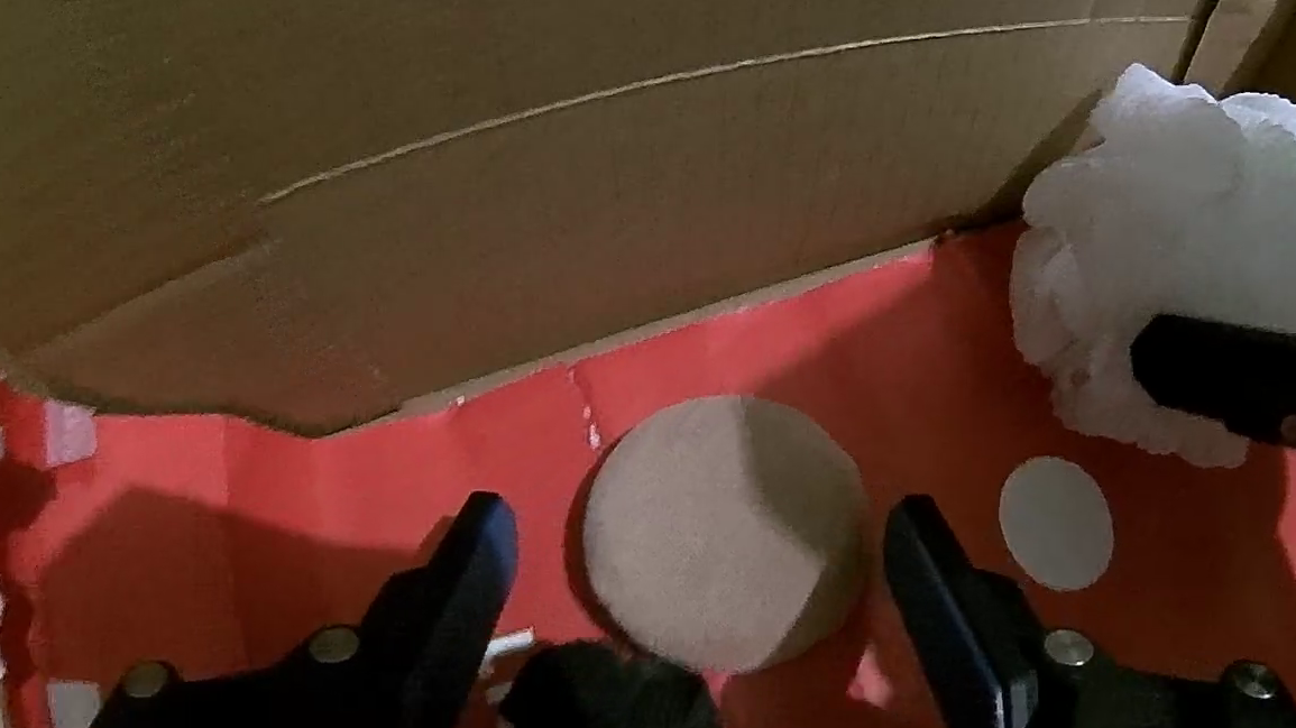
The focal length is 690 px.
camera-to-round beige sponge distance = 5.0 inches
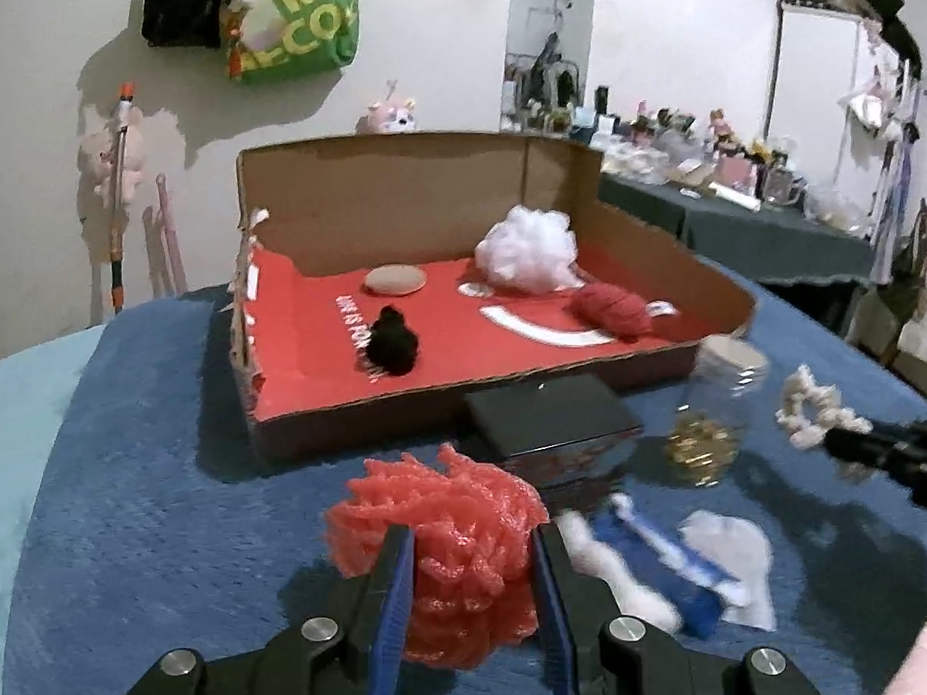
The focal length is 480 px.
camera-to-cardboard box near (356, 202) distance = 15.9 inches
